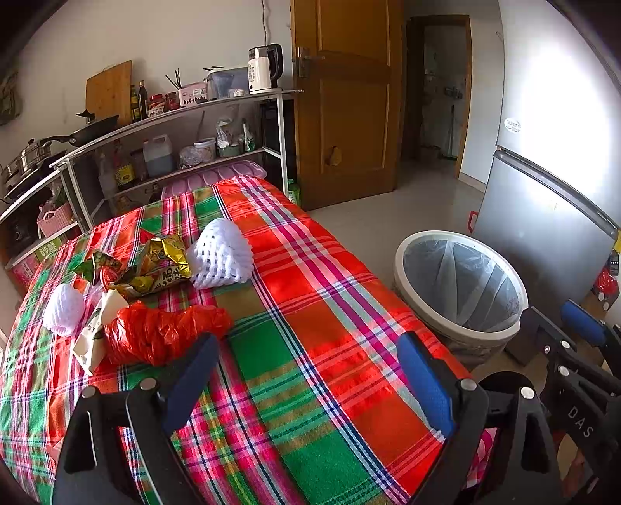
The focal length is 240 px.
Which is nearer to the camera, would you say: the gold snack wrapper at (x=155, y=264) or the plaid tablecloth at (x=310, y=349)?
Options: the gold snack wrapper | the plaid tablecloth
the plaid tablecloth
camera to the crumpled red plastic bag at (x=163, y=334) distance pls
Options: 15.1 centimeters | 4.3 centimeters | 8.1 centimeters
15.1 centimeters
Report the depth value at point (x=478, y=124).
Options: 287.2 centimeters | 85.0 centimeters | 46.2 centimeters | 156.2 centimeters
156.2 centimeters
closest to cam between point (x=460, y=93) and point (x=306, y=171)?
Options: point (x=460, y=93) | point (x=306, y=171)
point (x=306, y=171)
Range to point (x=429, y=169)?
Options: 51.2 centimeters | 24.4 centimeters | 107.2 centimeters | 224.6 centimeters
224.6 centimeters
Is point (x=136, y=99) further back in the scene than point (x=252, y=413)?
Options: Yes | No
Yes
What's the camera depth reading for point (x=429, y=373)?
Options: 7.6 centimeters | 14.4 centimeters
7.6 centimeters
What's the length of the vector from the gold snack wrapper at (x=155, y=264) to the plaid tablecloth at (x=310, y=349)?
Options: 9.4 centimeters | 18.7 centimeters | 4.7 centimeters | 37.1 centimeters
18.7 centimeters
